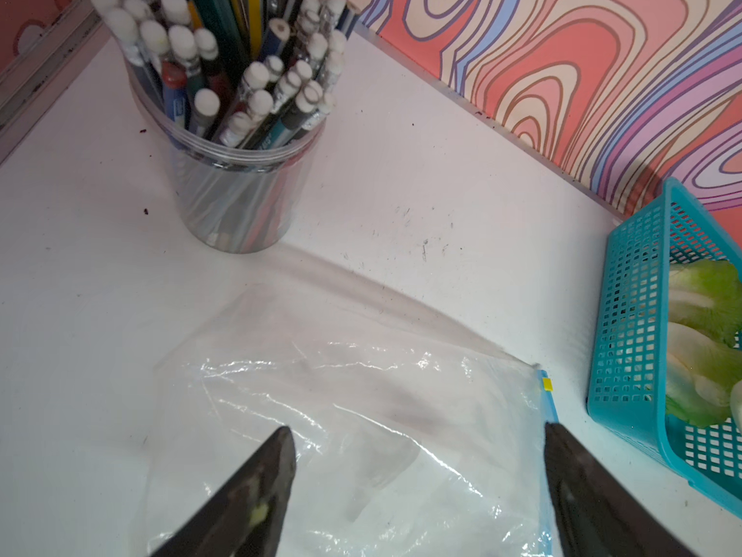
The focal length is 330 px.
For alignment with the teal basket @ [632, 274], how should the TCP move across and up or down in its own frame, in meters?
right by 0.285 m and down by 0.124 m
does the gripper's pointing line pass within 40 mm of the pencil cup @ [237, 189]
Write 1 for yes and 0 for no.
0
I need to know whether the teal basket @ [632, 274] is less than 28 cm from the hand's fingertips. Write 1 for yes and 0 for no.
0
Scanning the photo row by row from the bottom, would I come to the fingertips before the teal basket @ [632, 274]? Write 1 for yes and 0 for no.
1
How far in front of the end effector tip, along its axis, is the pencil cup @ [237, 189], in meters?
0.115 m
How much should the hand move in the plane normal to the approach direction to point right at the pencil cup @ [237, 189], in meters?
left by 0.100 m and up by 0.040 m
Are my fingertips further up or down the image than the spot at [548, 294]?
down
